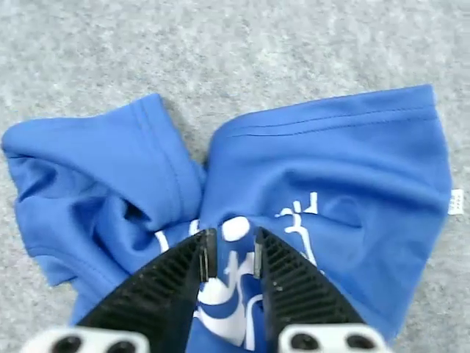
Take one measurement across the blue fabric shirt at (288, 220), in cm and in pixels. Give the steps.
Real span ≈ 21.4 cm
Opposite edges: (19, 229), (445, 215)
Span in pixels = sqrt((445 - 19)^2 + (229 - 215)^2) = 426 px
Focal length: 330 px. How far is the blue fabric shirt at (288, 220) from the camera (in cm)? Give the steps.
Distance from the camera = focal length * real span / span in pixels = 330 * 21.4 / 426 = 16.6 cm
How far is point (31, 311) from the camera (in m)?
0.184
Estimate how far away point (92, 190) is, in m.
0.157
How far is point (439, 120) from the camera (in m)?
0.175
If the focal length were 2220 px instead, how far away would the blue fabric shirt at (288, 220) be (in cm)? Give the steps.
Distance from the camera = focal length * real span / span in pixels = 2220 * 21.4 / 426 = 111.5 cm
